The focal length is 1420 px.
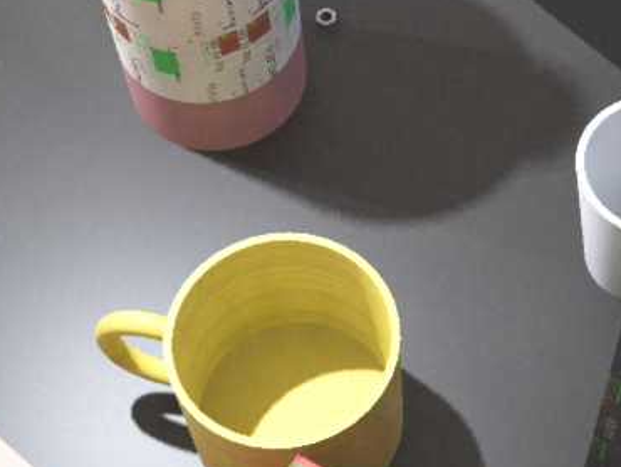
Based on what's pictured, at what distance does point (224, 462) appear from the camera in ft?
1.838

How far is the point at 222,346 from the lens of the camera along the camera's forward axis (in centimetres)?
62.3

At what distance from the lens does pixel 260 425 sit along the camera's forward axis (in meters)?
0.612

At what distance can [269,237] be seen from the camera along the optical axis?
1.873 ft

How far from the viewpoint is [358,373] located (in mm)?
621

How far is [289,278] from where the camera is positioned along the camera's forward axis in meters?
0.598

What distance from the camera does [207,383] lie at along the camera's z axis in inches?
24.56
